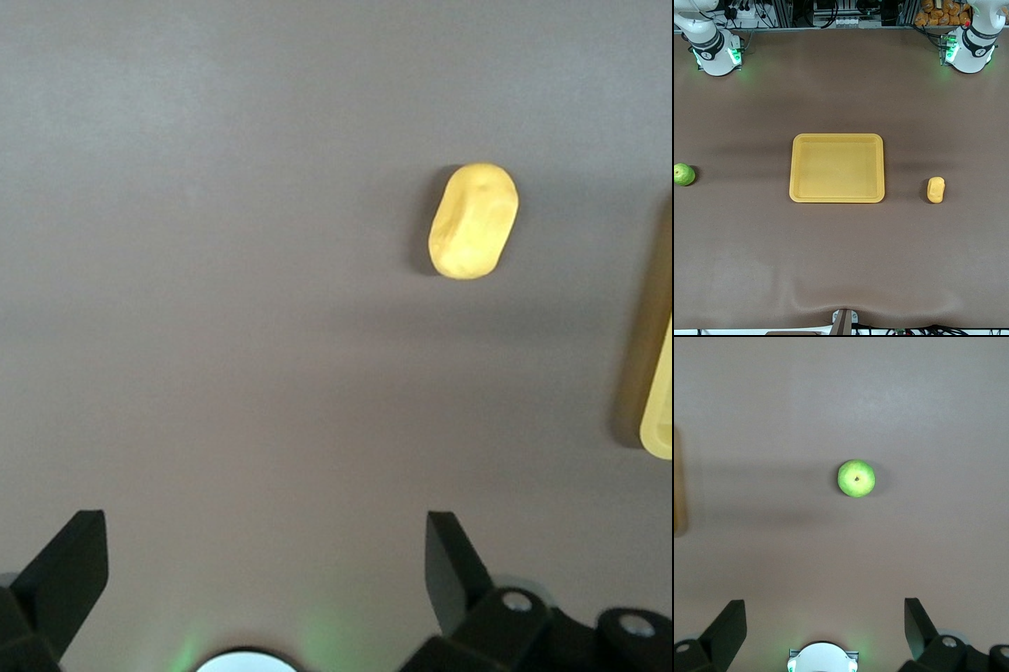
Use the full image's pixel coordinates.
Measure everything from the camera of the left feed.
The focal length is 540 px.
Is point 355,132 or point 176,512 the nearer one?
point 355,132

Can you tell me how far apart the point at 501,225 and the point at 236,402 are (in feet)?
0.917

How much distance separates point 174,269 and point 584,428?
41.0 cm

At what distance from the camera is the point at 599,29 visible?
420mm

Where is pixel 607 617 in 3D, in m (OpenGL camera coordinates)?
(0.050, -0.052, -0.102)

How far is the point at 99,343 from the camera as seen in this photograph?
0.487 m

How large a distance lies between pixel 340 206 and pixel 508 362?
20.8cm

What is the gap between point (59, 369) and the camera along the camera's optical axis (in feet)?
1.621

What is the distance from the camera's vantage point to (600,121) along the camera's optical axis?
441 mm

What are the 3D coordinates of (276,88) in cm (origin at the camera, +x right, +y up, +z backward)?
(-4.7, 19.4, -42.4)

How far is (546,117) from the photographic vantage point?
43.9cm

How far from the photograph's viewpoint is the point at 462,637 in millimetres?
93

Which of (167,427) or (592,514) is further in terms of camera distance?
(592,514)

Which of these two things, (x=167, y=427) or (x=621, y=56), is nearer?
(x=621, y=56)

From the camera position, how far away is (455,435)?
528mm

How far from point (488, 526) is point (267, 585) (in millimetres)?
242

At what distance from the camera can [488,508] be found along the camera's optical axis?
556 millimetres
